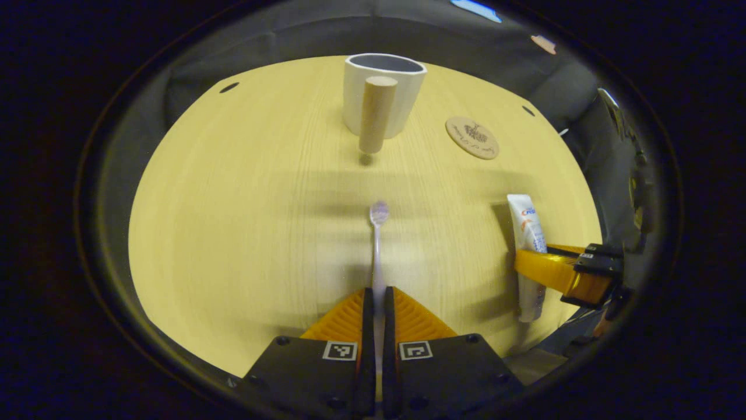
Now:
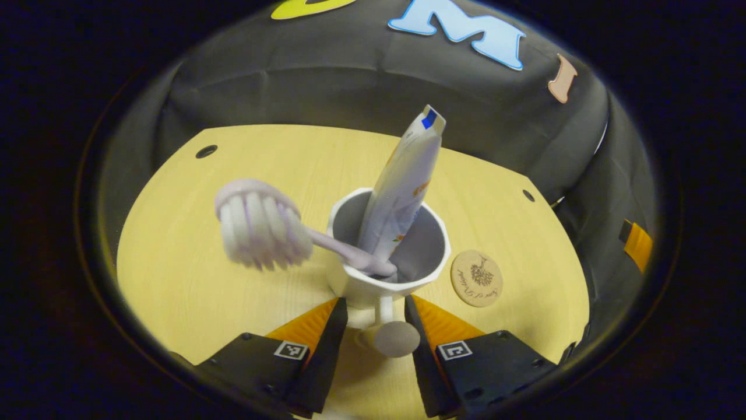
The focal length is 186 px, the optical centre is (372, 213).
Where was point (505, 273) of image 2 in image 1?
[502, 146]
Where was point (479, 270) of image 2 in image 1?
[473, 130]
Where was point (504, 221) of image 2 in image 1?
[499, 117]
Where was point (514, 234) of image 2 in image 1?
[510, 127]
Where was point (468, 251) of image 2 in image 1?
[461, 117]
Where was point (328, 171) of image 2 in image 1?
[340, 78]
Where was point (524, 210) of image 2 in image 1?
[524, 118]
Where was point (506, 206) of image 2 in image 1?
[502, 110]
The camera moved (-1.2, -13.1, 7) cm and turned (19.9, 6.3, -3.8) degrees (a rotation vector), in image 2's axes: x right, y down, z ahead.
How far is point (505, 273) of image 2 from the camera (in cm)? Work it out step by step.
In image 1: (502, 146)
Lens distortion: too large to triangulate
Depth ≈ 23.0 cm
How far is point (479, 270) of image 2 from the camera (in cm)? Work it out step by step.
In image 1: (473, 130)
Lens distortion: too large to triangulate
Depth ≈ 22.0 cm
